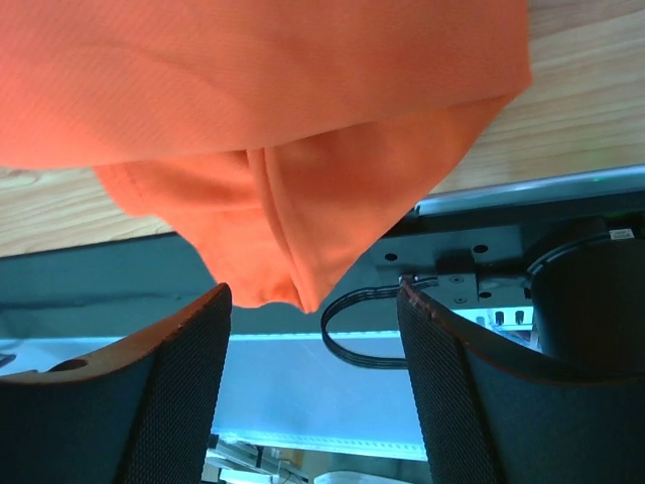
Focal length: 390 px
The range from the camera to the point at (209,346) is 117 mm.
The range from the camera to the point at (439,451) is 101 mm.
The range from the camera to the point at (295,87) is 105 mm.
